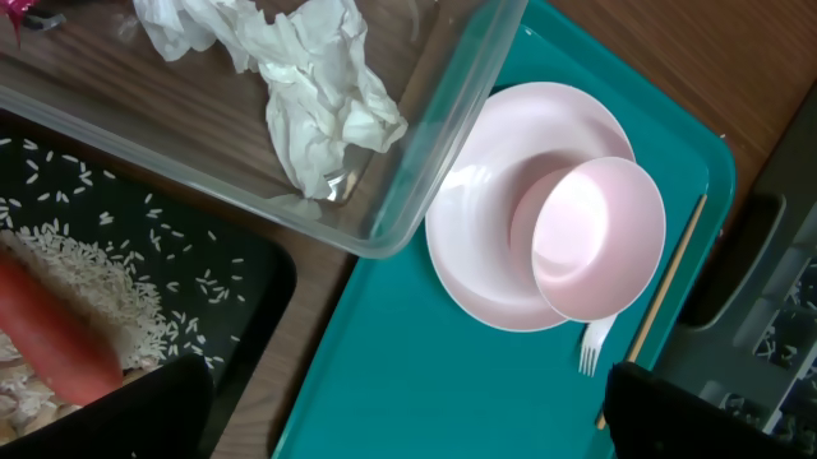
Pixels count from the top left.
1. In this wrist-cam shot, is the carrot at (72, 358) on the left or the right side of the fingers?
Going by the photo, left.
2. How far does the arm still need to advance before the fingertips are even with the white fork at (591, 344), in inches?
8.4 inches in the pointing direction.
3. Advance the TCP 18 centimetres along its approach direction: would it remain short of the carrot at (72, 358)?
Nope
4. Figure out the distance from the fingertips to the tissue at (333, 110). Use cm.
Close to 20.1 centimetres.
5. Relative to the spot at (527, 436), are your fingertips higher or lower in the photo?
In the photo, the fingertips appear higher than the spot at (527, 436).
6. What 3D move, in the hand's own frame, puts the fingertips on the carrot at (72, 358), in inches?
It's 7.3 inches left, 3.6 inches down and 3.9 inches forward.
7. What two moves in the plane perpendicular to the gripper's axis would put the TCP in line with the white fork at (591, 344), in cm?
Shift 16.1 centimetres right and 17.9 centimetres down.
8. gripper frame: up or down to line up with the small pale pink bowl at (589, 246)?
Go down.
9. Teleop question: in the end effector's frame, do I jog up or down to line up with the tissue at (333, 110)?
To aim directly at the tissue at (333, 110), the end effector must shift, in its own frame, up.
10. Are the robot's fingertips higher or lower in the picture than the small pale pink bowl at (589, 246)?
The robot's fingertips are lower in the picture.
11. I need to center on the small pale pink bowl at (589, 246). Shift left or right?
Right for the small pale pink bowl at (589, 246).
